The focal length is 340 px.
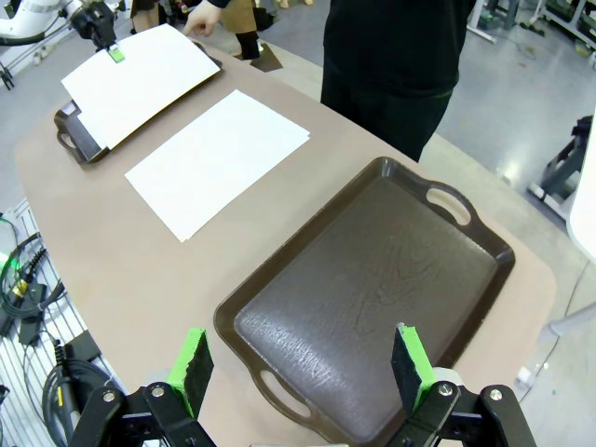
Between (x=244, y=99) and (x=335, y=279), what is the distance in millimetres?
376

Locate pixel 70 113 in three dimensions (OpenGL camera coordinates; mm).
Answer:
(-492, 271, -613)

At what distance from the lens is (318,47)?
6.689ft

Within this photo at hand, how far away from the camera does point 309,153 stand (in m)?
0.52

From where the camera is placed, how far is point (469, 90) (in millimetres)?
1739

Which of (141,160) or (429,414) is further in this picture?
(141,160)

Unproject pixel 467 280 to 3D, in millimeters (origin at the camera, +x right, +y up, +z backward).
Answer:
(245, -64, -423)

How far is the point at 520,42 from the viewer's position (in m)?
1.94

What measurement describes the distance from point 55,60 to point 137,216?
3.09 metres

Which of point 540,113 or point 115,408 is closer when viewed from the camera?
point 115,408

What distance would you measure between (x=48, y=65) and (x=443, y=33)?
333.7 cm

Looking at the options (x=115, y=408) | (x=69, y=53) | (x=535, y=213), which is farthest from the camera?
(x=69, y=53)

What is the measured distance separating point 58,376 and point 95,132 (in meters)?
0.44

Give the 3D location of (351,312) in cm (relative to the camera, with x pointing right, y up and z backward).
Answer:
(7.7, -9.8, -41.5)

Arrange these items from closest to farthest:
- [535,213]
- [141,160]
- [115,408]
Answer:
1. [115,408]
2. [141,160]
3. [535,213]

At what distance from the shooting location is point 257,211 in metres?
0.48

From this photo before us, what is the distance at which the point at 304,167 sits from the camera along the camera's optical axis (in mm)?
508

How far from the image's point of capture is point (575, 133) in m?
1.12

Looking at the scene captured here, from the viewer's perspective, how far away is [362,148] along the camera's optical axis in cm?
51.8

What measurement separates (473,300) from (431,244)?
9.8 centimetres

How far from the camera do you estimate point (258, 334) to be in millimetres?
414

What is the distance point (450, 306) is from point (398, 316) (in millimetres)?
74

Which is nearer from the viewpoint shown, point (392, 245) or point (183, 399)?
point (183, 399)
